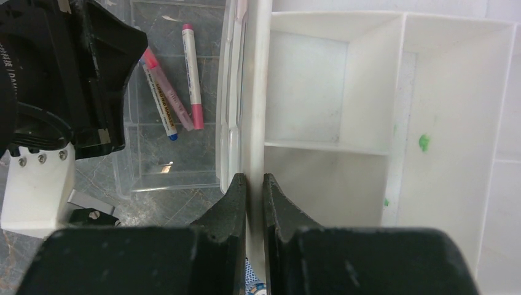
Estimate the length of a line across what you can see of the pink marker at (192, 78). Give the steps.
Actual span ~ 12.6 cm
Opposite edges: (186, 24), (199, 129)
Apparent span = sqrt((199 - 186)**2 + (129 - 24)**2) = 106 px
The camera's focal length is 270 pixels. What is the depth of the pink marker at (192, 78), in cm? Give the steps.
Distance from the camera = focal length * actual span / apparent span = 270 * 12.6 / 106 = 32.1 cm
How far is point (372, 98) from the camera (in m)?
0.14
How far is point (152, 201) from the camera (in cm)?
33.8
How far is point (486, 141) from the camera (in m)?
0.13
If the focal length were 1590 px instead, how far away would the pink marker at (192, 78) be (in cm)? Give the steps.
Distance from the camera = focal length * actual span / apparent span = 1590 * 12.6 / 106 = 189.0 cm
